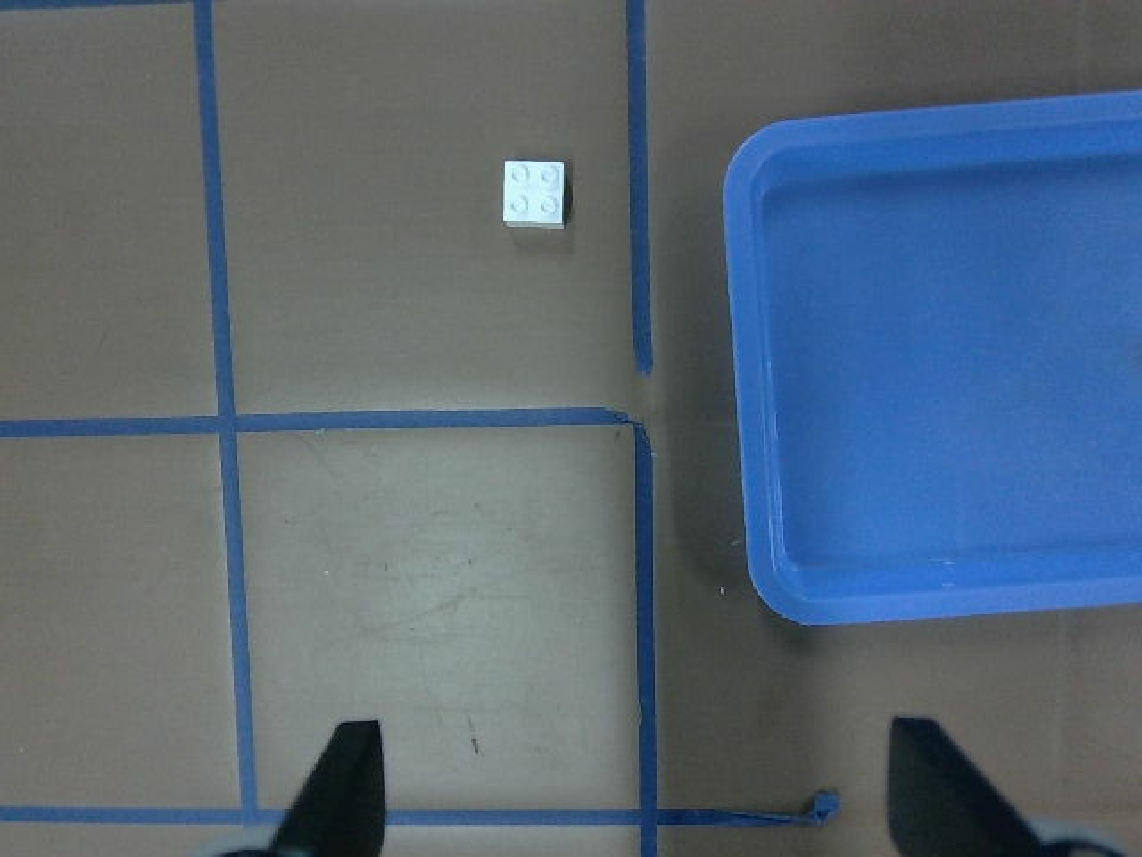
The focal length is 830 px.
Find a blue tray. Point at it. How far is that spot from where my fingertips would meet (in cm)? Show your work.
Where the fingertips would meet: pixel (639, 728), depth: about 16.0 cm
Blue tray: pixel (937, 263), depth: about 45.7 cm
Forward = object depth - fingertip depth = 45.7 - 16.0 = 29.7 cm
Right of the fingertips: about 18.7 cm
Down from the fingertips: about -15.1 cm
Total distance = sqrt(forward^2 + right^2 + down^2) = sqrt(29.7^2 + 18.7^2 + (-15.1)^2) = 38.2 cm
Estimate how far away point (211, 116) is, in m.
0.472
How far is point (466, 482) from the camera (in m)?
0.482
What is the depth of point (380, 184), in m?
0.471
